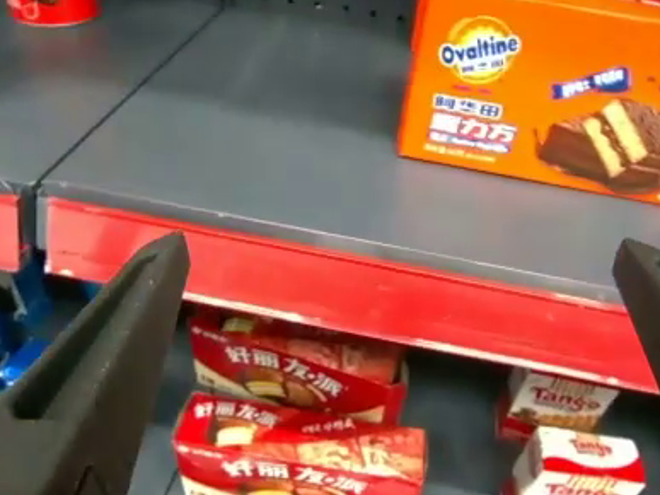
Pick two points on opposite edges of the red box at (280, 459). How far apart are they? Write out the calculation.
Physical span ≈ 23.2 cm
Endpoints: (173, 442), (423, 482)
Apparent span = sqrt((423 - 173)^2 + (482 - 442)^2) = 253 px
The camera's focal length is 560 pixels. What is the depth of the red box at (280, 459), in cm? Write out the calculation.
Distance = focal length * physical span / apparent span = 560 * 23.2 / 253 = 51.4 cm
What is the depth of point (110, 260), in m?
0.286
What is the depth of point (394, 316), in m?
0.279
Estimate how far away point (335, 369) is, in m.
0.579
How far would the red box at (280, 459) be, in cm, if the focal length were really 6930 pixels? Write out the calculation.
Distance = focal length * physical span / apparent span = 6930 * 23.2 / 253 = 635.5 cm
